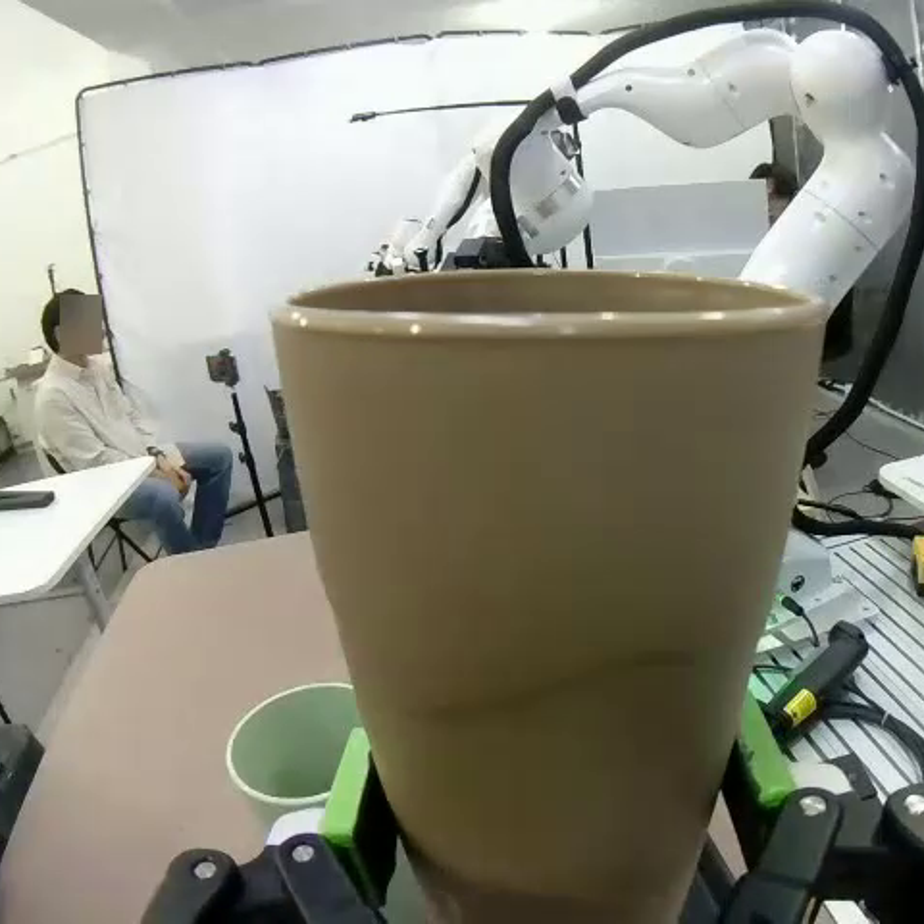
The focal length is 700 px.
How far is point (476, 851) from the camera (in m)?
0.09
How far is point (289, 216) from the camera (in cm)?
275.8
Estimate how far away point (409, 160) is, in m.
2.85
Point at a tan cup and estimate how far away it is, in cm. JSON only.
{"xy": [543, 576], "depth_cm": 6.9}
